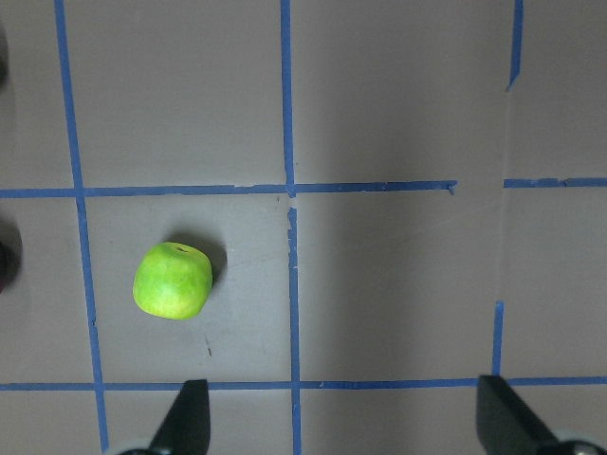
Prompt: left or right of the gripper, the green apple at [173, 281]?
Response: Left.

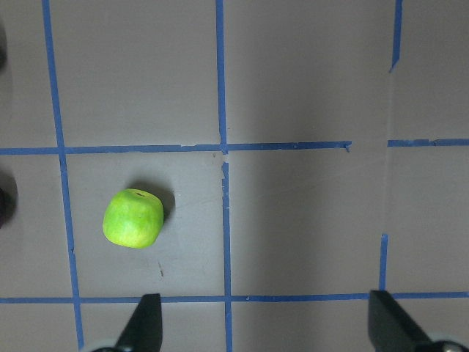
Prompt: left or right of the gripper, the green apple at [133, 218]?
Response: Left.

